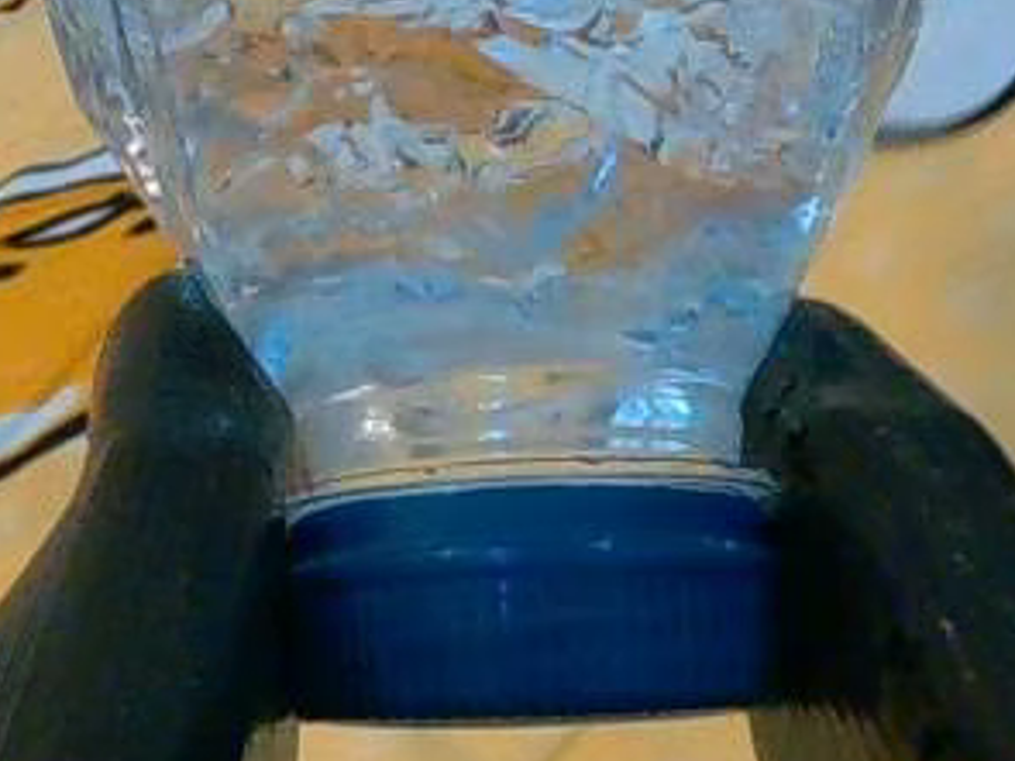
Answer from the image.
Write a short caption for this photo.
Gripper holding a clear, blue-lidded container
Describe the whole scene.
Two dark gripper fingers hold a clear, shiny container by its narrow end, which has a blue lid and points toward the bottom of the picture. Behind it is a yellowish-tan surface with orange, white and black shapes on the left. A pale shape with a dark edge is partly visible at the top right.
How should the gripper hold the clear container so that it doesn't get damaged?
Grip it gently but firmly, since squeezing too hard could dent or crack the clear walls.
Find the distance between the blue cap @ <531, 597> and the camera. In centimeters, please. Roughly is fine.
about 7 cm
